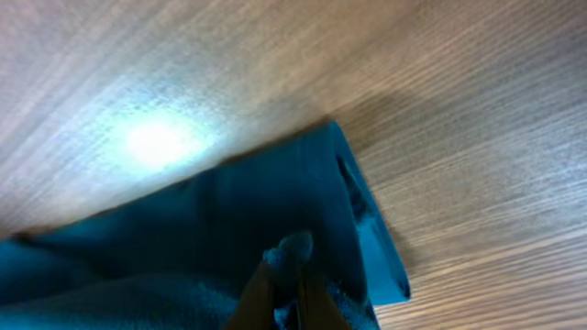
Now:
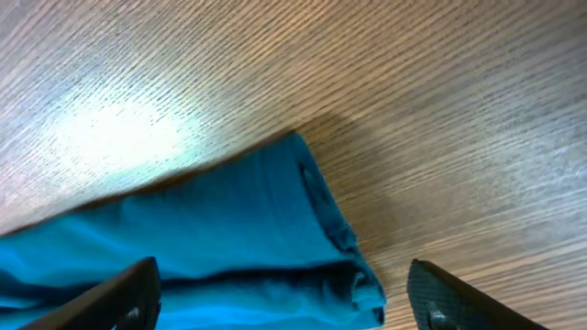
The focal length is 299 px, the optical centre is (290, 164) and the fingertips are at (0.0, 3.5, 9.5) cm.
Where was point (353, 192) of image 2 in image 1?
[384, 181]
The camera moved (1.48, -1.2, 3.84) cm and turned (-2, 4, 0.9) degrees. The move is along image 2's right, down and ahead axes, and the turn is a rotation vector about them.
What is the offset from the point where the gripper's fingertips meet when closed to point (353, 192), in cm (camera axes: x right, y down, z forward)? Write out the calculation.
Same point in image 1: (384, 181)
Lens distortion: small
Without the rotation = (384, 181) rotated by (2, -4, -0.9) degrees = (362, 169)
Parallax in y = 169 - 192 = -23 px
Pixels from centre = 169 - 164 = 5 px
Depth = (focal length * move down - pixels from centre * move ahead) / parallax = (299 * (-1.2) - 5 * 3.84) / (-23) = (-358.8 - 19.2) / (-23) = -378 / (-23) = 16.4 cm
Right of the camera = (x - centre x) * depth / focal length = (353 - 290) * 16.4 / 299 = 3.5 cm
Down from the camera = (y - centre y) * depth / focal length = (192 - 164) * 16.4 / 299 = 1.5 cm
From the fingertips = (right, down, depth) - fingertips = (3.5, 1.5, 16.4) - (0.0, 3.5, 9.5) = (3.5, -2.0, 6.9) cm
Between the fingers? no
